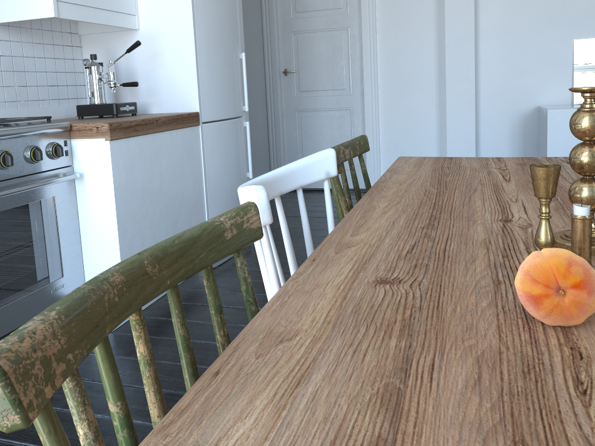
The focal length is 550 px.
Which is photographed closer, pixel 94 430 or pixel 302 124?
pixel 94 430

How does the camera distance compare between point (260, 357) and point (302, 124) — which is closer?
point (260, 357)

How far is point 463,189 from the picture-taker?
4.40ft

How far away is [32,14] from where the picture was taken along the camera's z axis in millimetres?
2283

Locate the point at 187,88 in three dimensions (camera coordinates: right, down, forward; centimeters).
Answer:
(-58, -71, 286)

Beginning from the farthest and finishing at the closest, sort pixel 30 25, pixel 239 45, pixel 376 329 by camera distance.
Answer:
pixel 239 45 → pixel 30 25 → pixel 376 329

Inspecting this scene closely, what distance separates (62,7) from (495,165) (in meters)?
1.90

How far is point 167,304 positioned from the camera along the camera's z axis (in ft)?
8.67

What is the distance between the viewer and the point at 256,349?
0.58 meters

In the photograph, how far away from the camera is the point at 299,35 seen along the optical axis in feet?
16.1

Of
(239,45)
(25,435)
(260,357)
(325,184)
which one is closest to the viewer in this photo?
(260,357)

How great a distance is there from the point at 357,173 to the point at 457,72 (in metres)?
1.27

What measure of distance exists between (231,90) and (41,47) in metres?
1.04

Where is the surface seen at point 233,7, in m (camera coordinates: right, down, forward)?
(-0.39, -1.30, 3.19)

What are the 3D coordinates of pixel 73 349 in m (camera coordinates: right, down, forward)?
(-0.17, 0.10, 0.44)

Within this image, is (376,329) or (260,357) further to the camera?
(376,329)

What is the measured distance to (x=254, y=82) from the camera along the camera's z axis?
5.08m

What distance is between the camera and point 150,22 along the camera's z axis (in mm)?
2826

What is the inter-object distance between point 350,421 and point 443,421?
7cm

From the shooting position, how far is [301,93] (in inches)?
198

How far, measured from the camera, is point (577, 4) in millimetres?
4158

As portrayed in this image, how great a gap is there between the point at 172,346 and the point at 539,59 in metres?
3.69

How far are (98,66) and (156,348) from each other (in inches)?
55.8
